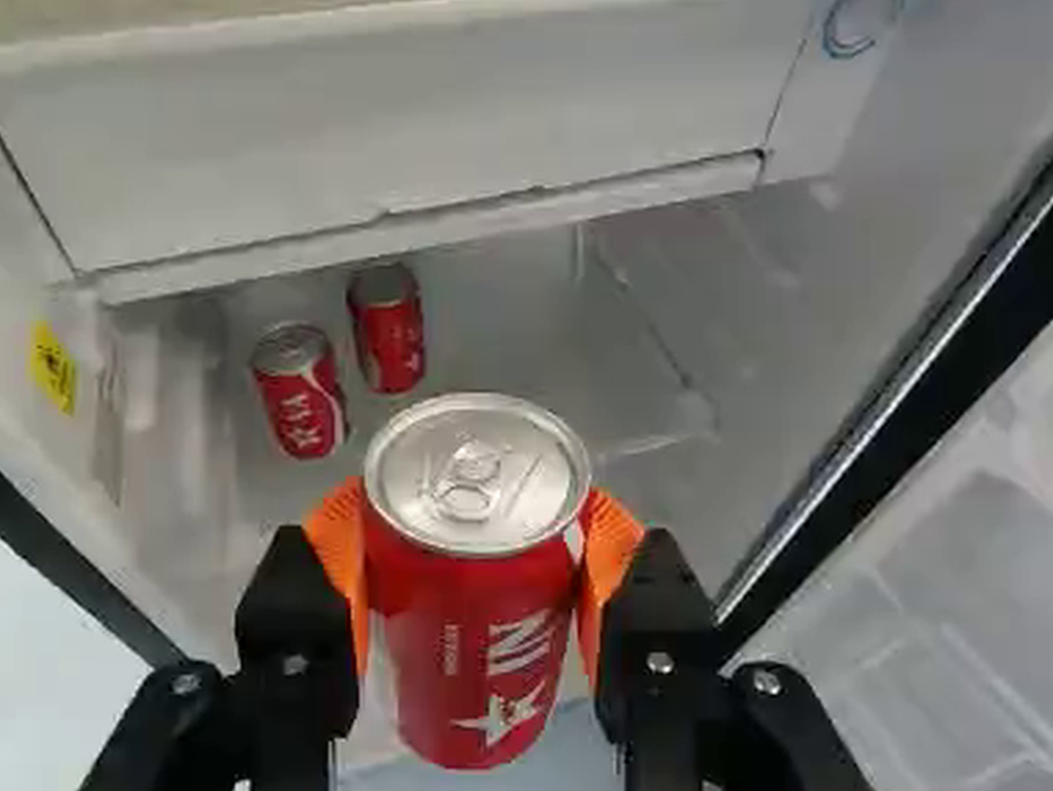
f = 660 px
Question: The fridge at x=871, y=164 stays where it is. Does the red soda can at x=294, y=363 need to be moved left or right to reach it?
Answer: right

Question: Which side of the fridge at x=871, y=164 is the red cylindrical metal drink can at x=476, y=482 on in the image, left or right?
Answer: left

Question: If the robot picked up the red cylindrical metal drink can at x=476, y=482 and set it down at the red soda can at x=294, y=363, would the object move farther from the camera or closer to the camera?
Answer: farther

